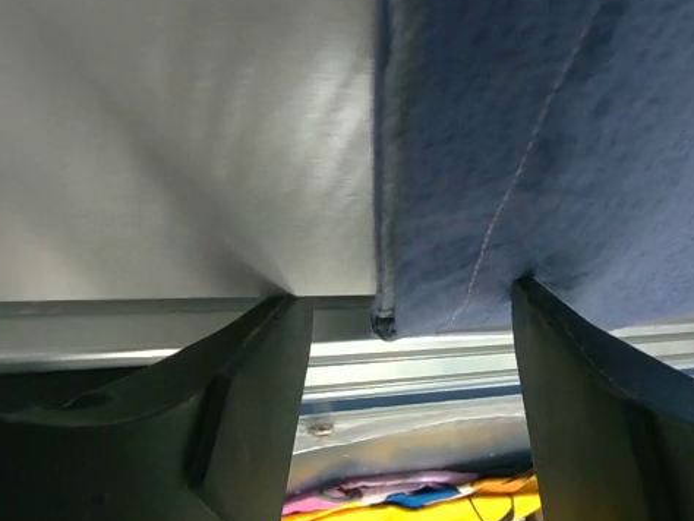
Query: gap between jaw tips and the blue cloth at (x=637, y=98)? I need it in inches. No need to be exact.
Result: Straight-line range from the fingertips to the blue cloth at (x=637, y=98): 3 in.
